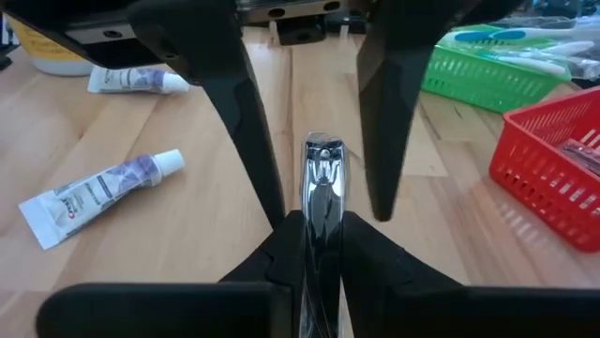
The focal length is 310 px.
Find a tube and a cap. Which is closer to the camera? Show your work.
Tube: pixel (57, 212), depth ≈ 19.4 cm
Cap: pixel (170, 162), depth ≈ 22.7 cm
Compare the depths: 19.4 < 22.7
Answer: tube
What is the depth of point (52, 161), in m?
0.24
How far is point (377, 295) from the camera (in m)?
0.07
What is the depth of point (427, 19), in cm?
8.9
